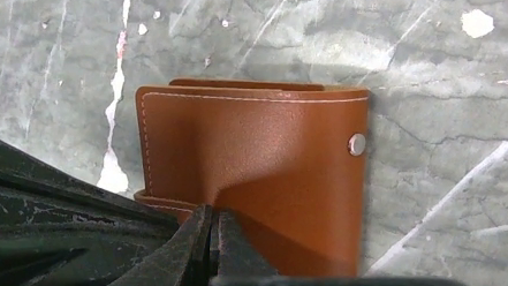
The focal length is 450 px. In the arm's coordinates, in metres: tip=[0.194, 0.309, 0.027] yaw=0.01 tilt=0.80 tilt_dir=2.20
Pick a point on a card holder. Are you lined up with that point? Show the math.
Card holder: at (273, 152)
Going straight down, the gripper lands at: (249, 197)
Offset right in the picture: about 0.017 m
Offset up in the picture: about 0.022 m
Picture right, in the arm's axes = (cos(yaw), sin(yaw)) = (cos(0.01), sin(0.01)) = (1.000, 0.010)
Picture up, in the arm's axes = (-sin(yaw), cos(yaw)) = (-0.010, 1.000)
Move = offset right * picture right + offset up * picture up = 0.017 * (1.000, 0.010) + 0.022 * (-0.010, 1.000) = (0.017, 0.022) m
New position = tip + move = (0.194, 0.309) + (0.017, 0.022) = (0.211, 0.331) m
Distance to move = sqrt(0.017^2 + 0.022^2) = 0.028 m
Lined up (within 0.02 m)? 0.028 >= 0.02, so no
